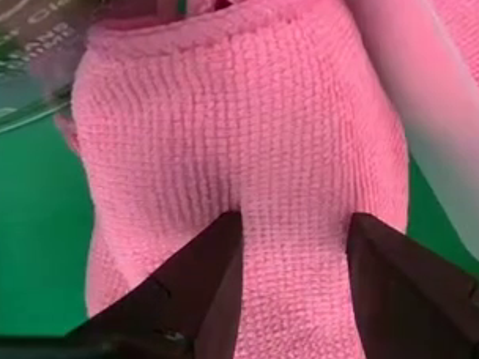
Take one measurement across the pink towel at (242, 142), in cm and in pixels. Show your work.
Actual span ~ 7.4 cm
Endpoints: (78, 146), (403, 140)
Span in pixels = sqrt((403 - 78)**2 + (146 - 140)**2) = 325 px
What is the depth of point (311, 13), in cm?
10.0
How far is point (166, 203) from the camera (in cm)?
10.6
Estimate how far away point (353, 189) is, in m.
0.107
